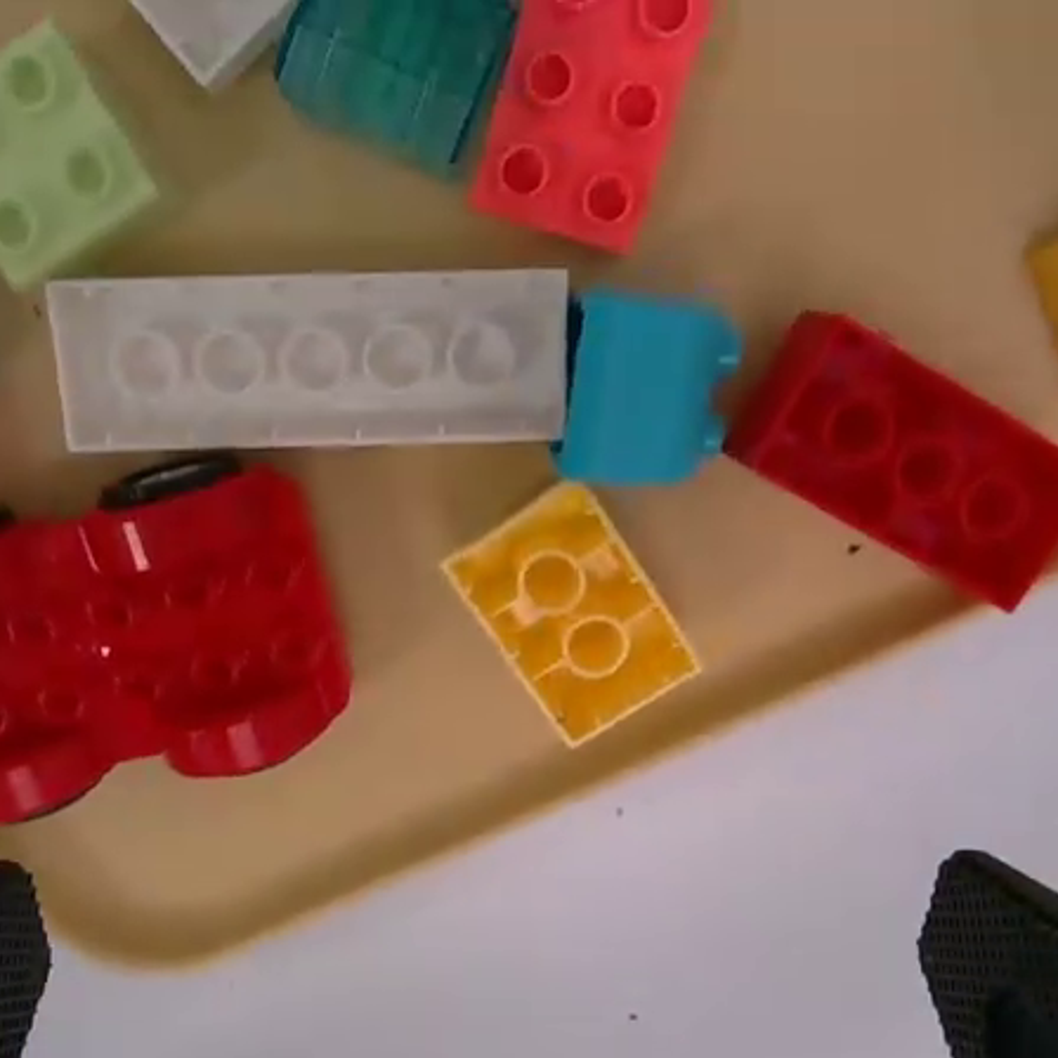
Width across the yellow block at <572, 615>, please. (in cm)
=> approx. 3.2 cm
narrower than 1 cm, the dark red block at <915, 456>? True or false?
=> false
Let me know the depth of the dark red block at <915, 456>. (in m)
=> approx. 0.177 m
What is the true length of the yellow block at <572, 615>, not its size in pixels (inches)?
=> approx. 1.9 in
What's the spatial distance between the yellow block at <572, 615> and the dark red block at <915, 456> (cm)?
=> approx. 7.3 cm
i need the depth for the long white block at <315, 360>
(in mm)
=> approx. 178 mm
